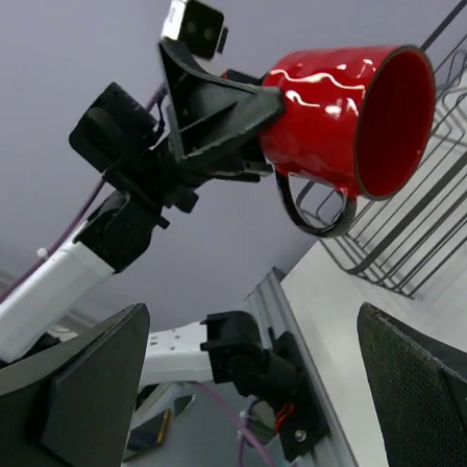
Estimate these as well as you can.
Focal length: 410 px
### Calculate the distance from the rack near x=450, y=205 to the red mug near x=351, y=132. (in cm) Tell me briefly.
Approximately 37 cm.

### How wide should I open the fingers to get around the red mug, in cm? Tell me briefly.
Roughly 11 cm.

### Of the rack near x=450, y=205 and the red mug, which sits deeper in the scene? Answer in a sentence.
The rack is farther.

